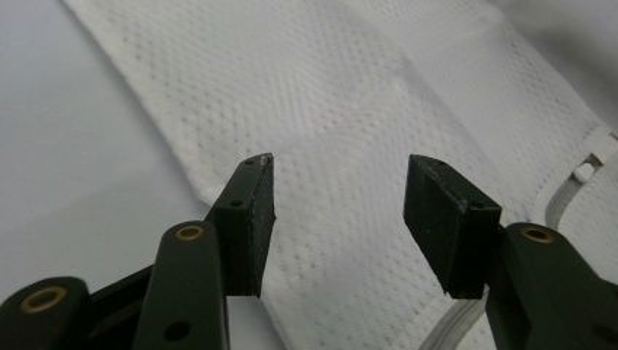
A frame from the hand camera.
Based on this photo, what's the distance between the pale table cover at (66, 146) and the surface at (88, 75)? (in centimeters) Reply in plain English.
Going straight from the pale table cover at (66, 146) to the surface at (88, 75) covers 3.8 centimeters.
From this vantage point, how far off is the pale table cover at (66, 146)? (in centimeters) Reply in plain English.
In this image, the depth of the pale table cover at (66, 146) is roughly 13.4 centimeters.
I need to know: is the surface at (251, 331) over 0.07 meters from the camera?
yes
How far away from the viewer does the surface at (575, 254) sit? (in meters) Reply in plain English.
The depth of the surface at (575, 254) is 0.063 meters.
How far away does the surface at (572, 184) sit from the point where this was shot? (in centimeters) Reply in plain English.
The surface at (572, 184) has a depth from the camera of 21.7 centimeters.
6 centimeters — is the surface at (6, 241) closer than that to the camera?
no
